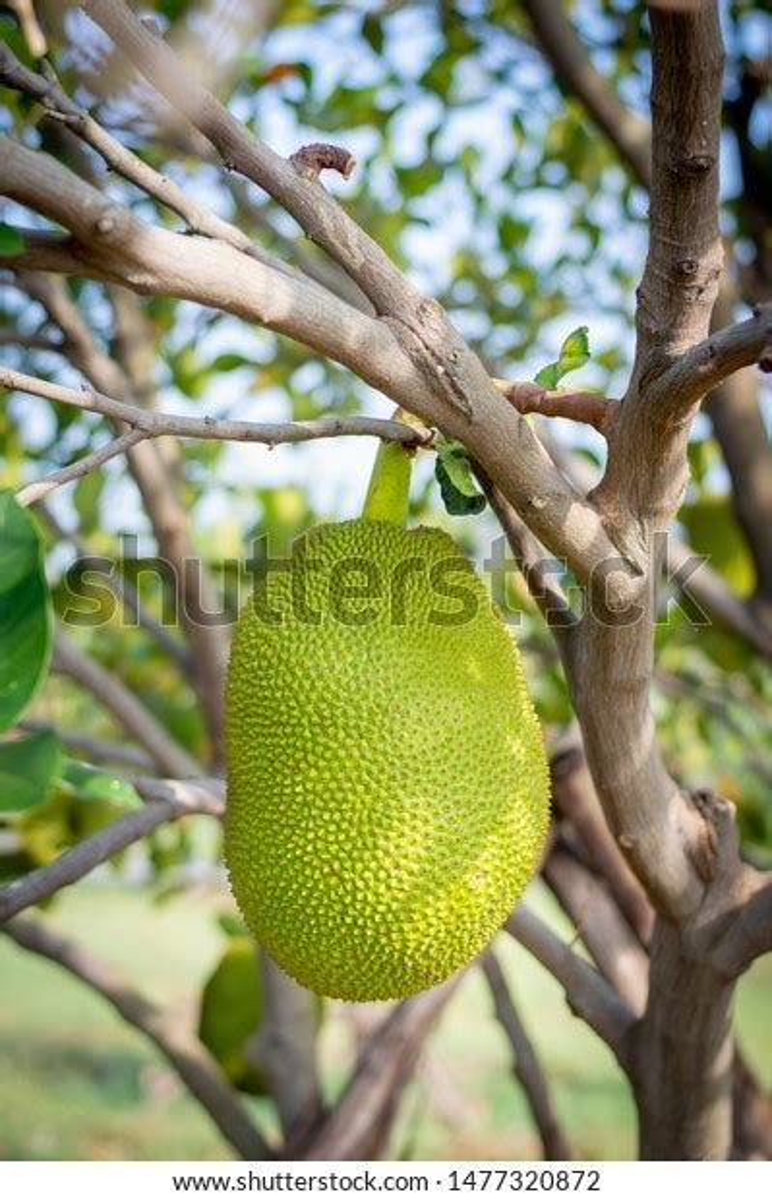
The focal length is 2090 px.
Which is at less depth: the spot at pixel (93, 213) or the spot at pixel (614, 697)?
spot at pixel (93, 213)
Guess how far the green jackfruit located at (380, 763) is from the lens. In m, please.
1.52
How far away does the spot at pixel (256, 864) sit from the point where this was shot in m?
1.55
How far is it from the spot at pixel (93, 213) over to the green jackfruit located at (380, 763) in m?
0.45
Distance of the spot at pixel (356, 899) from the lens in m?
1.51
